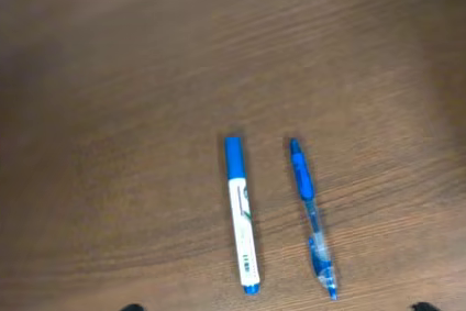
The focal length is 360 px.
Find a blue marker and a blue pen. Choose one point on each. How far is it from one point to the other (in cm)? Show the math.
Blue marker: at (242, 218), depth ≈ 31.3 cm
Blue pen: at (322, 265), depth ≈ 30.6 cm
Gap across the image ≈ 8.0 cm
Depth gap = 31.3 − 30.6 = 0.7 cm
Straight-line distance = √(gap across the image² + depth gap²) = √(8.0² + 0.7²) = 8.0 cm
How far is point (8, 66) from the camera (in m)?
0.391
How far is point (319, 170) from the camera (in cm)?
31.8
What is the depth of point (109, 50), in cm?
36.7
